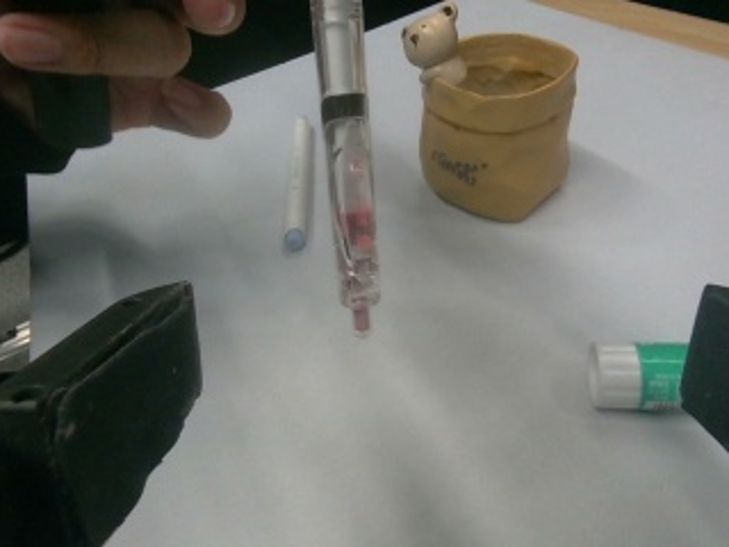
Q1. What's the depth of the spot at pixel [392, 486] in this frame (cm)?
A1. Approx. 18.5 cm.

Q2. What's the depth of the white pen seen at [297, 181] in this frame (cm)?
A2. Approx. 32.7 cm.

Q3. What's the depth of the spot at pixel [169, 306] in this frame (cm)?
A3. Approx. 8.2 cm.

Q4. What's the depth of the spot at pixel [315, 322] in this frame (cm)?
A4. Approx. 25.1 cm.

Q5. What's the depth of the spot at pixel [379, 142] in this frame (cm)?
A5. Approx. 36.2 cm.

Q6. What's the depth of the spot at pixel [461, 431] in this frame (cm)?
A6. Approx. 19.5 cm.

